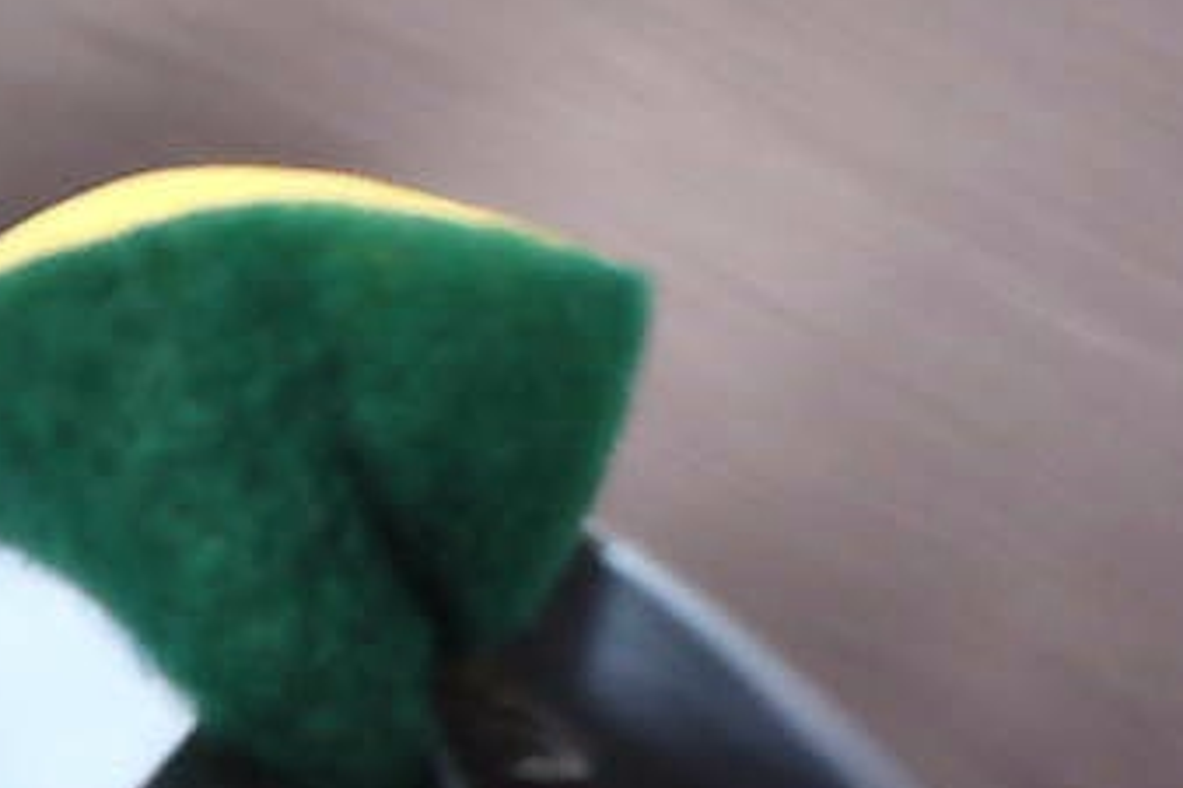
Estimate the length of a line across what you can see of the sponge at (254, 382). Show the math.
Real size ≈ 4.7 cm
Edges: (30, 222), (548, 592)
Size in pixels = √((548 - 30)² + (592 - 222)²) = 637 px
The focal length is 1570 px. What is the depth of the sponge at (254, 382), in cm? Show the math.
Depth = focal length · real size / size in pixels = 1570 · 4.7 / 637 = 11.6 cm
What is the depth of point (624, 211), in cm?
35.8
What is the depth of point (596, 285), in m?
0.115
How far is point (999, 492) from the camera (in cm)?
32.5
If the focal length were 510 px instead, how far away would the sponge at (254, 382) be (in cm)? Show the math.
Depth = focal length · real size / size in pixels = 510 · 4.7 / 637 = 3.8 cm
